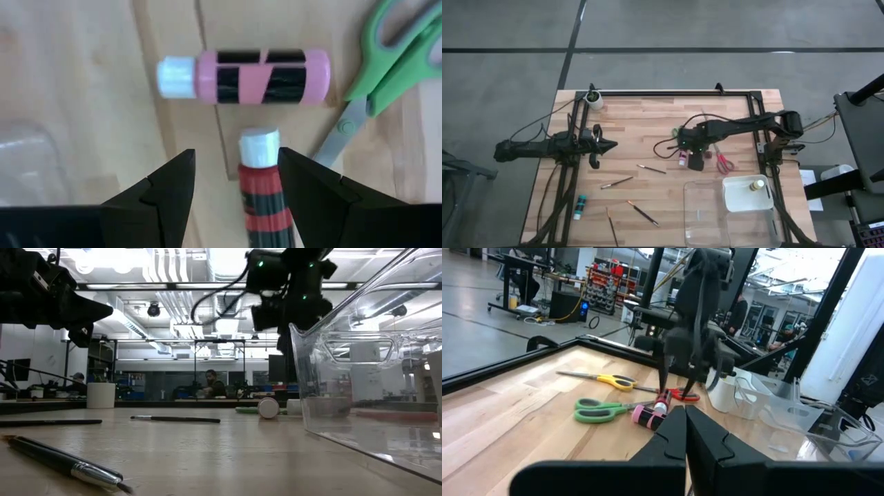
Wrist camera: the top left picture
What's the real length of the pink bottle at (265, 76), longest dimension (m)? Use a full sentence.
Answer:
Along its longest axis, the pink bottle at (265, 76) measures 0.100 m.
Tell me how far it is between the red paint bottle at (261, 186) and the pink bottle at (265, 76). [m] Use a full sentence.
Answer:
In the real scene, the red paint bottle at (261, 186) and the pink bottle at (265, 76) are separated by 0.069 m, point to point.
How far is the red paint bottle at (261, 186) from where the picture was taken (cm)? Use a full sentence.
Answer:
In this image, the depth of the red paint bottle at (261, 186) is roughly 14.3 cm.
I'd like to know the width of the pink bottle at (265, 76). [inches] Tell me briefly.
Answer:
Width-wise, the pink bottle at (265, 76) comes in at 1.2 in.
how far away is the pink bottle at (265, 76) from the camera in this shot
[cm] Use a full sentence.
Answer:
The distance between the lens and the pink bottle at (265, 76) is 12.7 cm.
